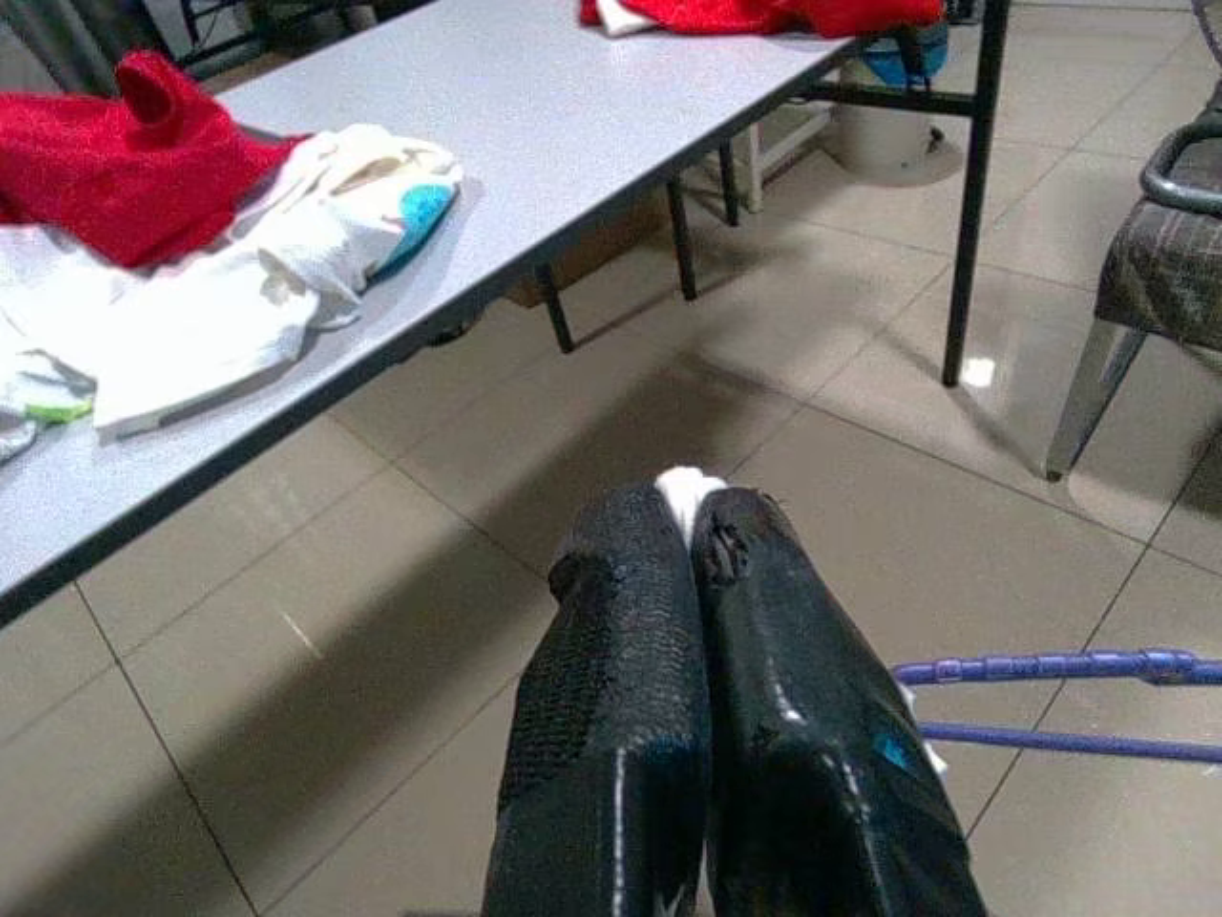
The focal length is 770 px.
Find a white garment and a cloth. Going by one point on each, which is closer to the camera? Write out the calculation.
White garment: pixel (163, 339), depth ≈ 43.2 cm
Cloth: pixel (146, 172), depth ≈ 48.1 cm
Compare the depths: 43.2 < 48.1
Closer to the camera: white garment
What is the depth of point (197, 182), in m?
0.500
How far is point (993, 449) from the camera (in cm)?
128.4
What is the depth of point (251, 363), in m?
0.418
